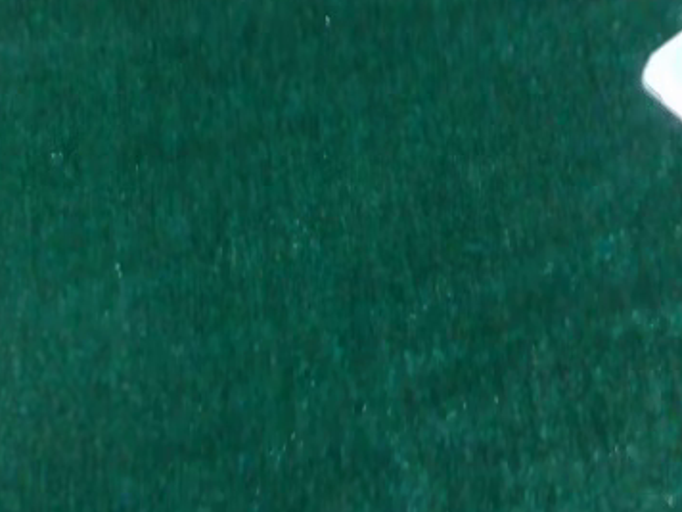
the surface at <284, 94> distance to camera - 440 mm
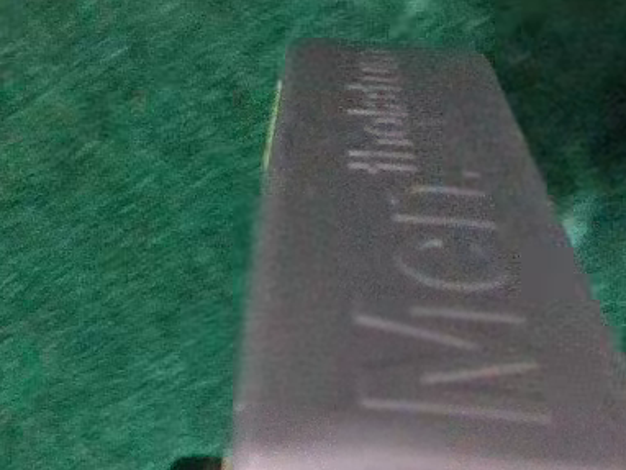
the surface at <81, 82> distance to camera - 270 mm
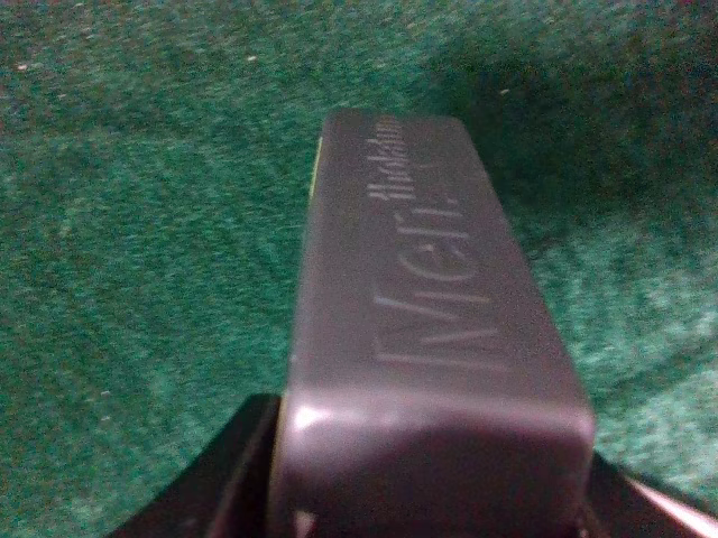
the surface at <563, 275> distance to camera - 261 mm
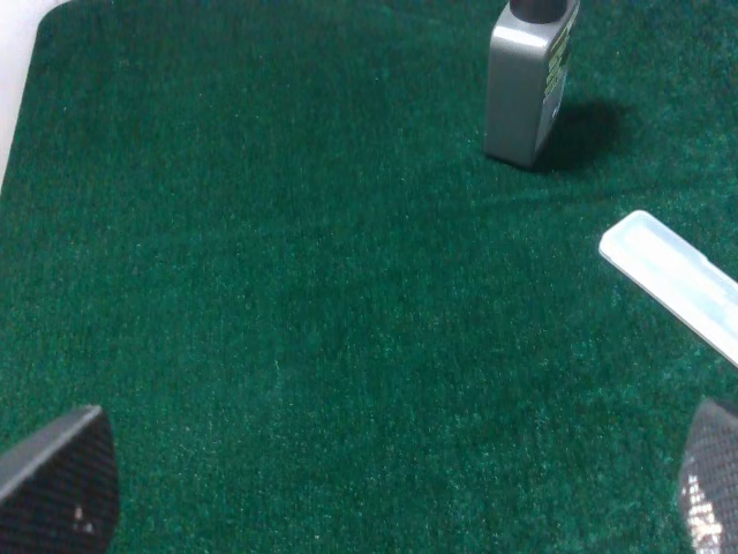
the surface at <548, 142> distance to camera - 479 mm
